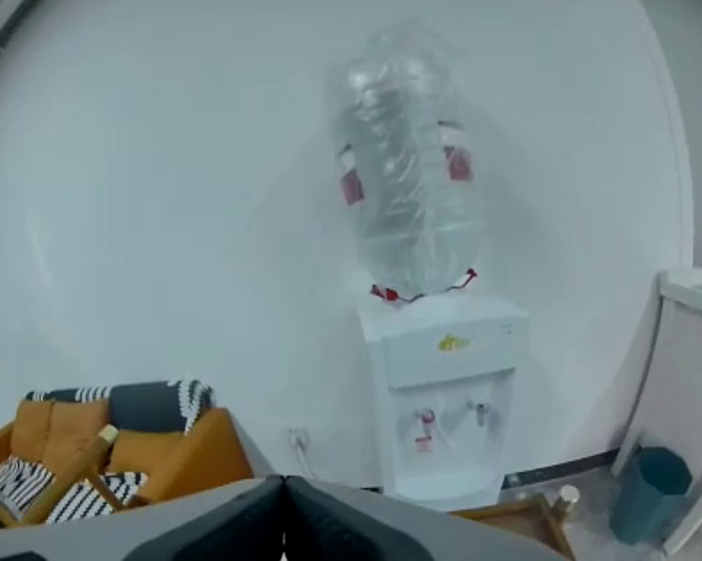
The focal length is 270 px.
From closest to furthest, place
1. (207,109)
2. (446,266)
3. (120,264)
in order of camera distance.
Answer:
(446,266) < (207,109) < (120,264)

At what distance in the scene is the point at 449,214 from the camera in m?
0.47

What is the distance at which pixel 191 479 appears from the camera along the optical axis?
0.53m

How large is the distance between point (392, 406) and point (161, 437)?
839 millimetres

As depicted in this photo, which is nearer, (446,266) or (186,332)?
(446,266)

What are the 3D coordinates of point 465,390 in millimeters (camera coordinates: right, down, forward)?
(225, 197, 483)

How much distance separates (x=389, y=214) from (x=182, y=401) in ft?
2.84

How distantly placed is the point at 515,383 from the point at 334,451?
65.8cm

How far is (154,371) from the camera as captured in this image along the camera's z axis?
2.664ft

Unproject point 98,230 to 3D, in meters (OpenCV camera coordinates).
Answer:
(-0.886, -0.239, 0.733)

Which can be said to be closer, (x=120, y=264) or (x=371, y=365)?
(x=371, y=365)

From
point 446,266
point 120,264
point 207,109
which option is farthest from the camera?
point 120,264

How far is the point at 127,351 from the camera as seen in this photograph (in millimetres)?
802

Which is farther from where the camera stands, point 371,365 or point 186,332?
point 186,332

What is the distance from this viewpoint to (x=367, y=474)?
84.4 centimetres

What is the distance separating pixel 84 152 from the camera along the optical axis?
0.69 metres

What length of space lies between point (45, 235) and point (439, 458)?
64.78 inches

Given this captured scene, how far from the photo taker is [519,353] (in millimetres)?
463

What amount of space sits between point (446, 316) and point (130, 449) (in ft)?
3.68

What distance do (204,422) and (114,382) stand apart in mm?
561

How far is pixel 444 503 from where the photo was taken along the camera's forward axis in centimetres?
46.9

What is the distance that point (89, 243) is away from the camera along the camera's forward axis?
2.421 ft

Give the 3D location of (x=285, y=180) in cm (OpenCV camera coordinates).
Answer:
(-16.2, -26.9, 70.6)
